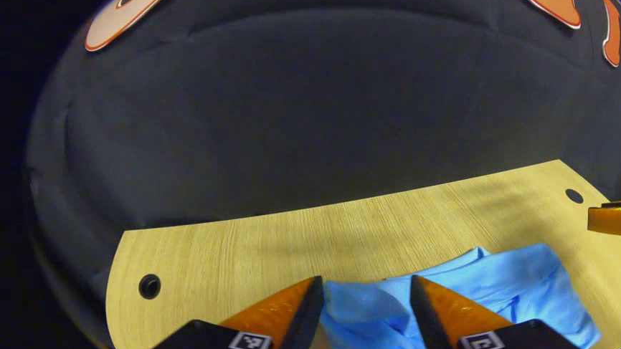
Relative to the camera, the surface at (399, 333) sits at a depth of 167 mm.
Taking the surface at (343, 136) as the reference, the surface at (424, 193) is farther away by 102 mm.
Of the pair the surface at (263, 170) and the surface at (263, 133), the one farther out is the surface at (263, 170).
